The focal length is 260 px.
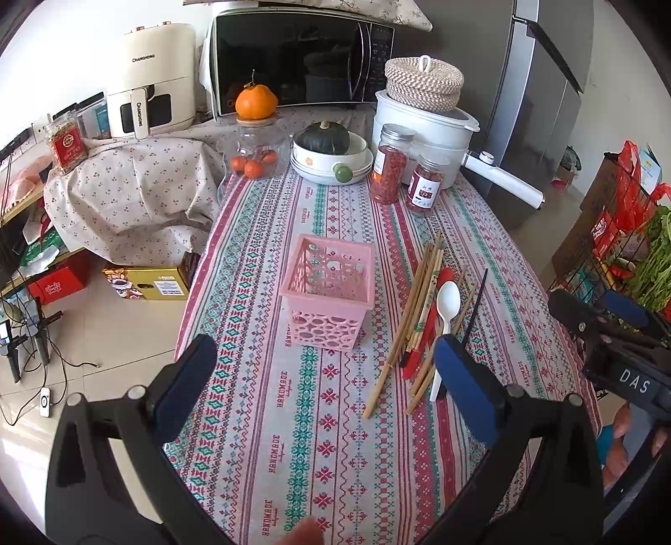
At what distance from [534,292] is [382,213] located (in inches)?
12.75

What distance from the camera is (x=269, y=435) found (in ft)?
0.673

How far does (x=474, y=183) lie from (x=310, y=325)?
2.153 ft

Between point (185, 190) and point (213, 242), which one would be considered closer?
point (213, 242)

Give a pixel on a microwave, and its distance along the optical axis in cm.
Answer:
(302, 63), 45.8 cm

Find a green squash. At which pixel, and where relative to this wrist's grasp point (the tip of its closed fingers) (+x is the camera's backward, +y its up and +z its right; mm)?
[324, 139], offset (-319, 270, 1)

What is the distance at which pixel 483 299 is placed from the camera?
337mm

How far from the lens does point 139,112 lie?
356 mm

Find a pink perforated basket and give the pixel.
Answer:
(329,289)

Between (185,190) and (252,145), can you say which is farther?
(185,190)

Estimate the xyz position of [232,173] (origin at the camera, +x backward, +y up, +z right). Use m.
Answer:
(-0.508, 0.195, -0.196)

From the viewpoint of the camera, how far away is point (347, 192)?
492 mm

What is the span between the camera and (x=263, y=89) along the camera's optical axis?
390mm

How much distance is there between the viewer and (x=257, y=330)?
28.7cm

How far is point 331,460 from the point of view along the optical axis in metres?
0.193

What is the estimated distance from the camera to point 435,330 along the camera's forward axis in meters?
0.299

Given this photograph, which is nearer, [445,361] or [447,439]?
[445,361]

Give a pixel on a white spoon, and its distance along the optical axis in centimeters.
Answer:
[446, 308], 30.6 centimeters

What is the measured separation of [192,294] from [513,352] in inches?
17.76

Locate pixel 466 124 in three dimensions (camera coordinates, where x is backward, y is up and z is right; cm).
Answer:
(-38.8, 26.8, 27.3)

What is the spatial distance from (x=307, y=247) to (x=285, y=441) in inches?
7.76
